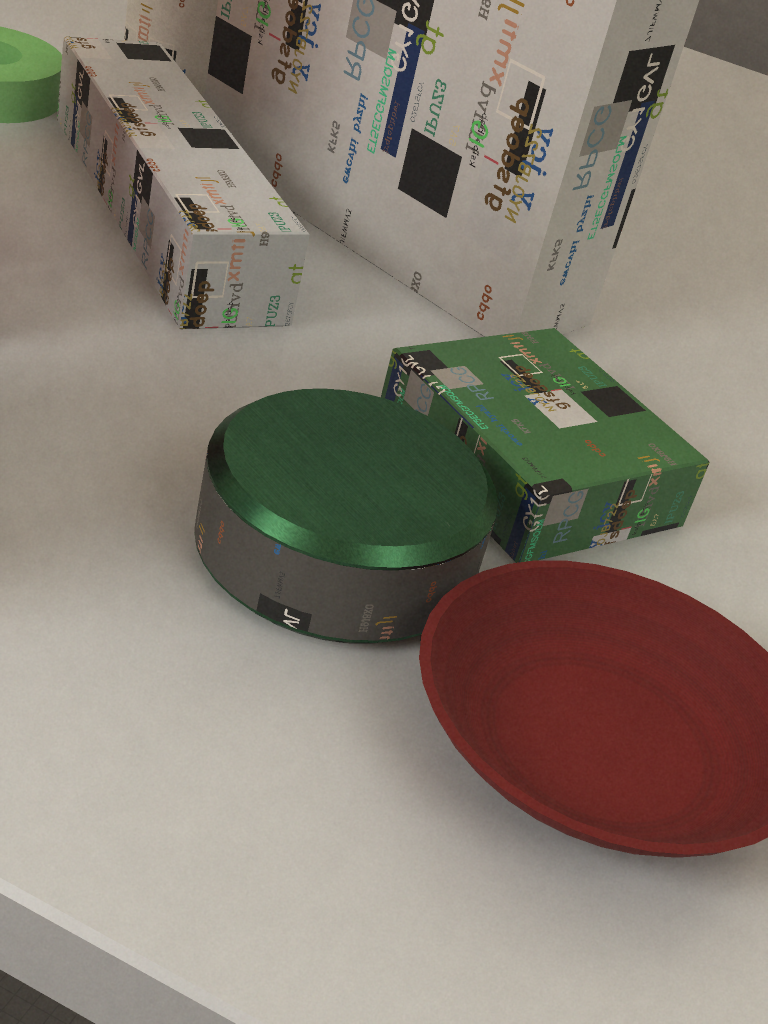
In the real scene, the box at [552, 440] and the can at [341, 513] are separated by 9.7 cm, point to point.
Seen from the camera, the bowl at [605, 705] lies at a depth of 39.2 cm.
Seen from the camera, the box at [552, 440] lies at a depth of 45.2 cm.
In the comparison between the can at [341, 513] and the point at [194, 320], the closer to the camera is the can at [341, 513].
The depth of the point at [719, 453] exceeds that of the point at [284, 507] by 14.5 cm.
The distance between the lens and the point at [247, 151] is 62.3 cm.
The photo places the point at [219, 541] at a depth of 39.2 cm.
